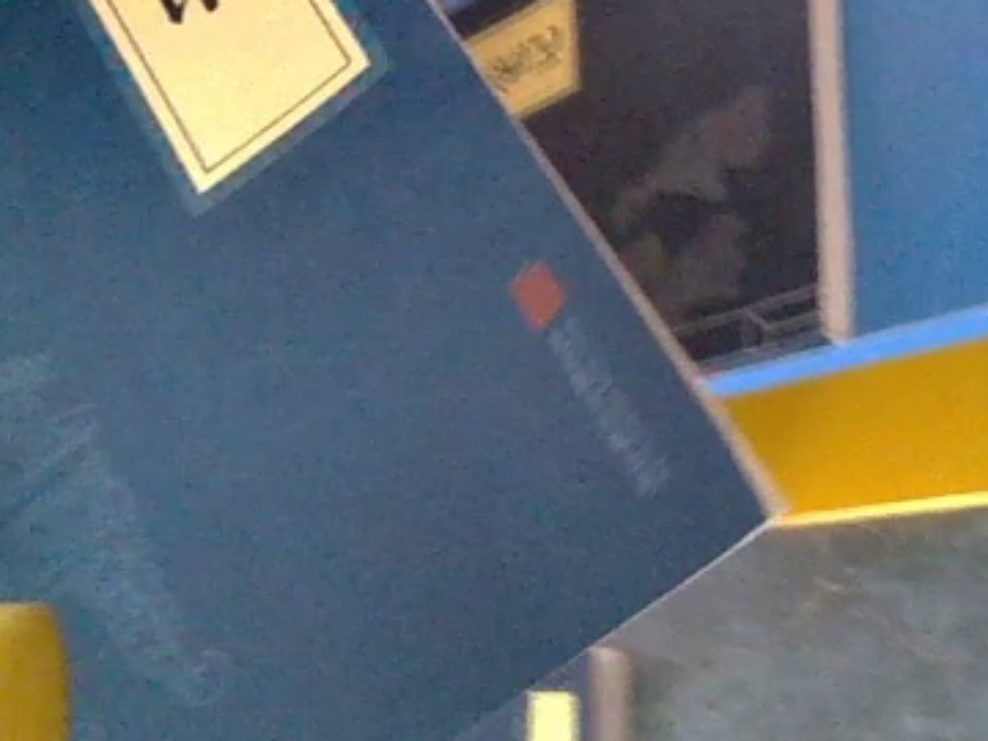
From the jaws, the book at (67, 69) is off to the left as seen in the photo.
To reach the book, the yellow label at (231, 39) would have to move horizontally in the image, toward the left.
